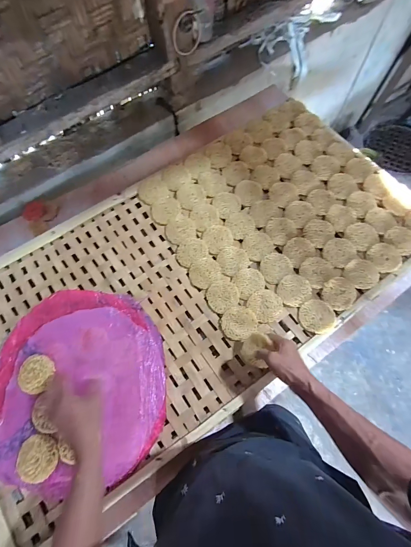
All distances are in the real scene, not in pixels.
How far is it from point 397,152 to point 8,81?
1910 mm

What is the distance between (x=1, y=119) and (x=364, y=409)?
1.66 meters

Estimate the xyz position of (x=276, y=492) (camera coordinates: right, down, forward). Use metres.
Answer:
(0.073, 0.227, 0.279)

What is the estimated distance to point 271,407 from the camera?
589 mm

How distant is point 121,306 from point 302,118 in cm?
74.2

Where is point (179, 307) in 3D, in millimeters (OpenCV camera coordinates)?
(-61, 83, 648)

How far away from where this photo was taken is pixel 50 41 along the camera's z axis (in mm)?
612

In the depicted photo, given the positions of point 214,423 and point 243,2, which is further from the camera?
point 243,2

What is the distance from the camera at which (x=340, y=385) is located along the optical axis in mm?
1243

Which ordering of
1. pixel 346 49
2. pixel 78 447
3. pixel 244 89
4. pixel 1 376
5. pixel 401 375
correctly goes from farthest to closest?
pixel 401 375, pixel 346 49, pixel 244 89, pixel 1 376, pixel 78 447

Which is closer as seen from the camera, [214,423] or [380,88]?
[214,423]

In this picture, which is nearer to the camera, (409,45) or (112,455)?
(112,455)

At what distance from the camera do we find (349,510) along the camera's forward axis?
24.1cm

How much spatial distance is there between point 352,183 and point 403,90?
1569mm

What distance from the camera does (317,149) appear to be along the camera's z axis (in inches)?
30.20

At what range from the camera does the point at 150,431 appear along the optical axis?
0.54 meters

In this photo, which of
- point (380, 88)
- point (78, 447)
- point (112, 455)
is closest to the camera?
point (78, 447)

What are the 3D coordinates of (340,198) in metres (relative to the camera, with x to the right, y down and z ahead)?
(0.360, -0.200, 0.720)

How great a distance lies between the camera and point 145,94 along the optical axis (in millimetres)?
866

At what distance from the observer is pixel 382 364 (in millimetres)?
1249

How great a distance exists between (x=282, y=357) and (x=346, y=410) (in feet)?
0.39

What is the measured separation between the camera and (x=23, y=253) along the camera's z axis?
0.68 meters

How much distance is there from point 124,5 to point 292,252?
73.5 centimetres
